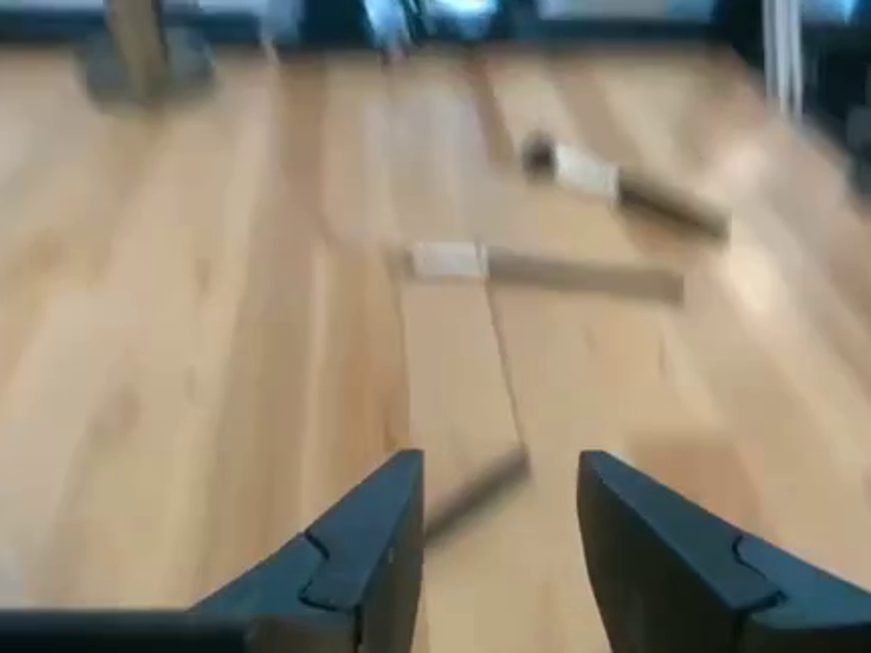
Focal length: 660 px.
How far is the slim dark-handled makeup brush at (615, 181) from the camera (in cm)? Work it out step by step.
Real size ~ 13.8 cm
Opposite edges: (523, 150), (726, 218)
Size in pixels = sqrt((726 - 523)**2 + (218 - 150)**2) = 214 px
Distance from the camera = focal length * real size / size in pixels = 660 * 13.8 / 214 = 42.6 cm
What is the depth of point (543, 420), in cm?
28.6
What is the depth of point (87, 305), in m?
0.326
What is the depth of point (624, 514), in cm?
8.4
